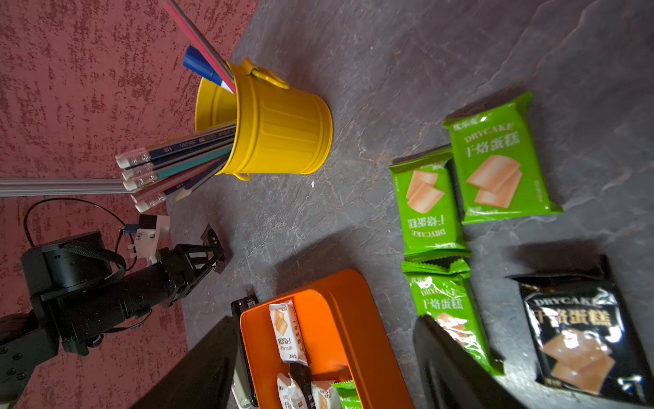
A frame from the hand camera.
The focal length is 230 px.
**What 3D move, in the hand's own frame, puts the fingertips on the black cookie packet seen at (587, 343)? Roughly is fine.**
Right 0.15 meters, then down 0.04 meters, then forward 0.02 meters

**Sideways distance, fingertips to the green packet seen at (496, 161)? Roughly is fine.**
Right 0.11 meters

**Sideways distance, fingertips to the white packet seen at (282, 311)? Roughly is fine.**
Left 0.06 meters

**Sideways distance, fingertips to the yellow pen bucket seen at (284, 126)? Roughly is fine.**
Left 0.04 meters

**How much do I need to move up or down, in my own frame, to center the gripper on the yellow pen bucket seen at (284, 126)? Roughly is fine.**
Up 0.05 meters

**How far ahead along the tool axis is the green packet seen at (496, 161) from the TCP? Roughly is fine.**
Around 0.08 meters

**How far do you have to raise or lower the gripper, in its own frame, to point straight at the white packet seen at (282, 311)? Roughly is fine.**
Down 0.18 meters

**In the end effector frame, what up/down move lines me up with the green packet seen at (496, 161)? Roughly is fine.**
Up 0.04 meters

